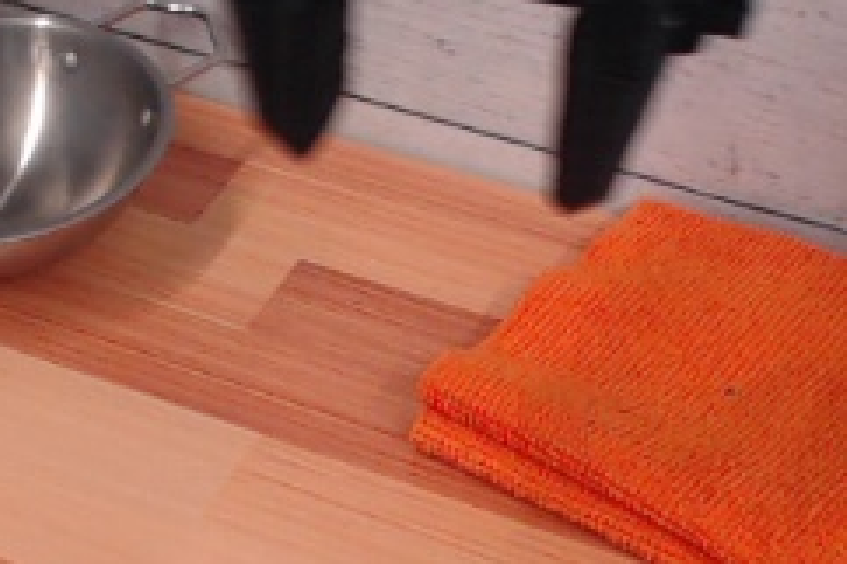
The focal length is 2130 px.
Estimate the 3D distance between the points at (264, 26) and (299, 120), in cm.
2.2
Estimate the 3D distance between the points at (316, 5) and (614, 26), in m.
0.06
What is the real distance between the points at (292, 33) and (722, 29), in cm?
7.6
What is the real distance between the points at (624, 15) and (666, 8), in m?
0.007
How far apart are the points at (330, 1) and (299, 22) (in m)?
0.02
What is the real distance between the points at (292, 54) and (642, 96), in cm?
6.5
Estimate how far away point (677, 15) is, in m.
0.36
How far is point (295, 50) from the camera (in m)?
0.39
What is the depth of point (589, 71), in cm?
36.4
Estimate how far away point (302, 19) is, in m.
0.38
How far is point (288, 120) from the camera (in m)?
0.40
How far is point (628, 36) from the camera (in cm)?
35.6
